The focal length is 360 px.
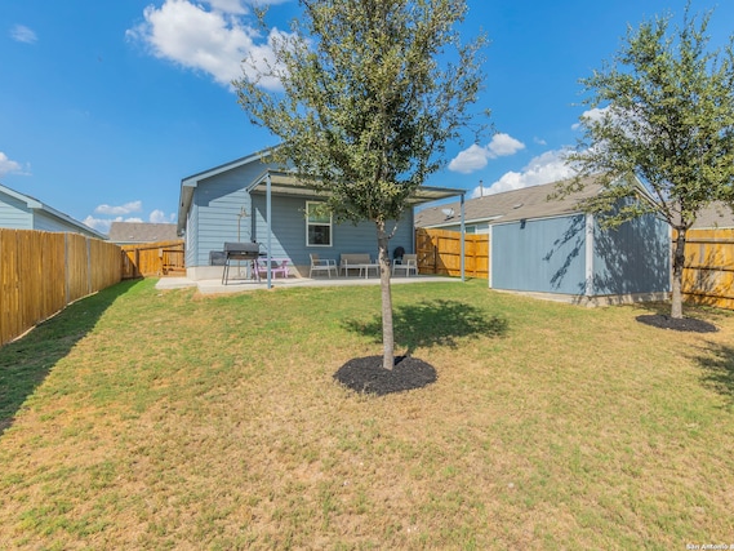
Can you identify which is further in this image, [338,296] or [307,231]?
[307,231]

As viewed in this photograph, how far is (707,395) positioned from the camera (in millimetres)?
3953

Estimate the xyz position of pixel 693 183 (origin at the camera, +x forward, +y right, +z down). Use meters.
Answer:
(6.41, 6.13, -1.72)

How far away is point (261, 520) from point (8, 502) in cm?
164

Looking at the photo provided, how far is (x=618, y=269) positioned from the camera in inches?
358

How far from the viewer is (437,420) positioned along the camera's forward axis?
136 inches

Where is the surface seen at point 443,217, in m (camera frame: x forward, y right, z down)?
(24.33, 5.28, -3.99)

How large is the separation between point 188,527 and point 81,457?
4.37ft

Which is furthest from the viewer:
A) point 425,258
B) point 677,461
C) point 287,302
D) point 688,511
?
point 425,258

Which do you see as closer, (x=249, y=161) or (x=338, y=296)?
(x=338, y=296)

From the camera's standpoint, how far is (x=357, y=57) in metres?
3.87

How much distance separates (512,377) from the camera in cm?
439

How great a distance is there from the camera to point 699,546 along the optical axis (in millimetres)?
2050

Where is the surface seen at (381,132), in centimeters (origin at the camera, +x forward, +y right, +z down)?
(397, 17, -159)

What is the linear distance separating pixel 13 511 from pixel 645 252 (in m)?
12.5

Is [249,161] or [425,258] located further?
[425,258]

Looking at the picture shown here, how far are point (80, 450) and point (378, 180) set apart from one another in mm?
3628

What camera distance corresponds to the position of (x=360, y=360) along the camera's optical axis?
15.5ft

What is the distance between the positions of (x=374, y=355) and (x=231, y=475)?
2.55 meters

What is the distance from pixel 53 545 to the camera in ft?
6.88

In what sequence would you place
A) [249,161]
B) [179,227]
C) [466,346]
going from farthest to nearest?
[179,227]
[249,161]
[466,346]

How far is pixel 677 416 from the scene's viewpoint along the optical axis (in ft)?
11.4

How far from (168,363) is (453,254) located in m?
13.2
